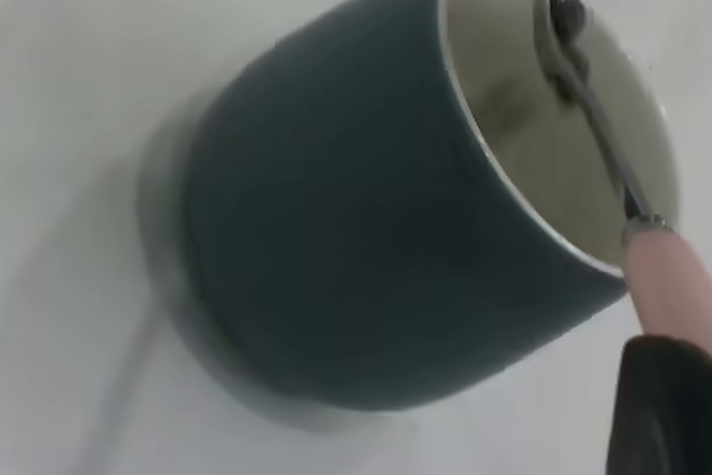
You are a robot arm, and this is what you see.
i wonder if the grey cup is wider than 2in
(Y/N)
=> Y
